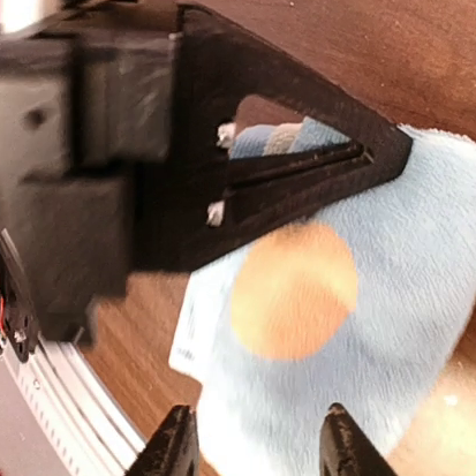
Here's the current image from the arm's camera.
> Tell me how much farther the gripper must advance to line up with the towel at (x=346, y=307). Reply in plain English.
0.042 meters along the approach axis.
> In this wrist-cam shot, is the towel at (x=346, y=307) right of the fingers?
Yes.
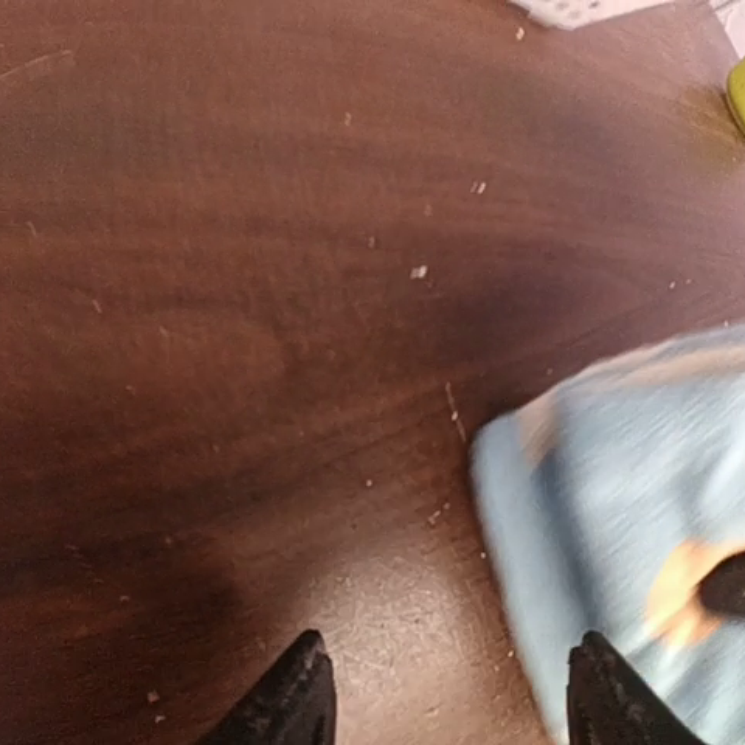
> Tell me how much farther the gripper must advance to line up with the light blue terry towel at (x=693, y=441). Reply in plain English.
0.035 meters along the approach axis.
> In this wrist-cam shot, is the light blue terry towel right of the fingers?
Yes.
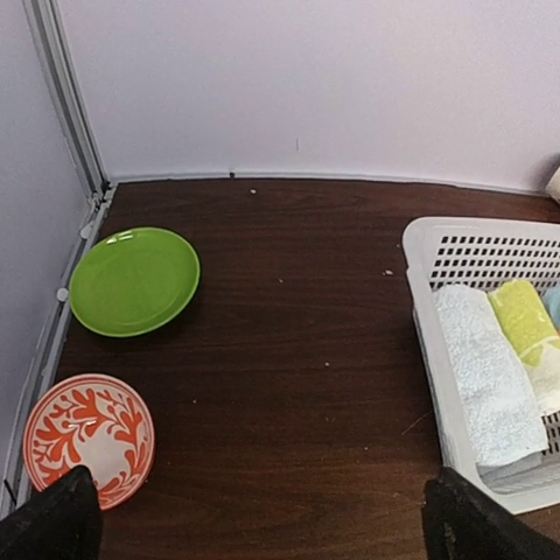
> Tell me how much farther the gripper must advance to line up with the yellow-green towel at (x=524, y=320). Reply in plain English.
0.224 meters along the approach axis.
> In this wrist-cam shot, is the yellow-green towel right of the fingers?
Yes.
